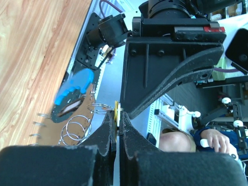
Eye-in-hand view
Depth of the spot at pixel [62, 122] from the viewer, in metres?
The depth is 0.46 metres.
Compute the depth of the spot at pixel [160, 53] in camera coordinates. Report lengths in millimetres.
Close to 184 millimetres.
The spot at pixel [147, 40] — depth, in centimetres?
18 centimetres, roughly.
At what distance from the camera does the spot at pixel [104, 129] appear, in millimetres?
97 millimetres.
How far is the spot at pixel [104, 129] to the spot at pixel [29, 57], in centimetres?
About 40 centimetres apart.
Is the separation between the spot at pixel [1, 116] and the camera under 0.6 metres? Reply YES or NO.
YES
